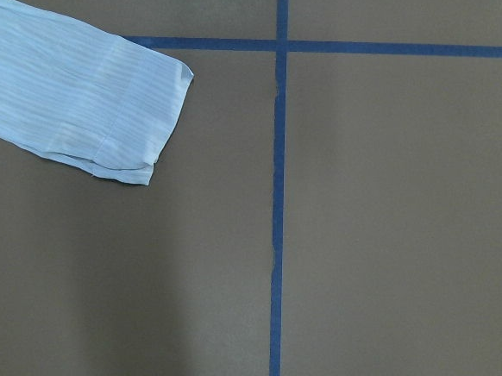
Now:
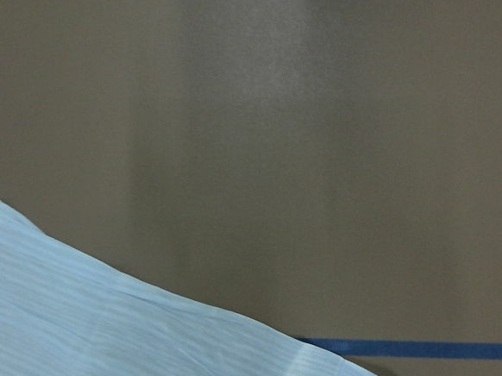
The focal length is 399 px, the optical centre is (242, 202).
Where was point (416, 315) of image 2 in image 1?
[199, 19]
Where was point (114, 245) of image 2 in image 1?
out of view
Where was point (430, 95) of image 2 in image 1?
out of view
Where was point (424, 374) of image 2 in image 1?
[204, 60]
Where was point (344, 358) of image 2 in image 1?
[147, 47]
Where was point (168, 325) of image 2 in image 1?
[20, 26]
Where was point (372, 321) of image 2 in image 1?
[168, 23]
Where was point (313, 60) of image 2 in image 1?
out of view
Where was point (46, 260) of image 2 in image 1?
out of view
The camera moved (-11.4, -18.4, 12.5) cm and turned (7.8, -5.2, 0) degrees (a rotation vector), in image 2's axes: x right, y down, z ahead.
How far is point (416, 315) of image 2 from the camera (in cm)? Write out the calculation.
Match in image 1: (199, 19)
Lens distortion: small
Corrected for the turn = (199, 19) rotated by (-7.8, 5.2, 0) degrees = (237, 82)
Parallax in y = 82 - 315 = -233 px
Pixels from centre = 82 - 202 = -120 px
Depth = (focal length * move down - pixels from centre * move ahead) / parallax = (399 * (-18.4) - (-120) * 12.5) / (-233) = (-7341.6 - (-1500)) / (-233) = -5841.6 / (-233) = 25.1 cm
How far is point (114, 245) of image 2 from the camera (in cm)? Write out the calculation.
Match in image 1: out of view, so can't triangulate
Estimated depth: about 26.4 cm
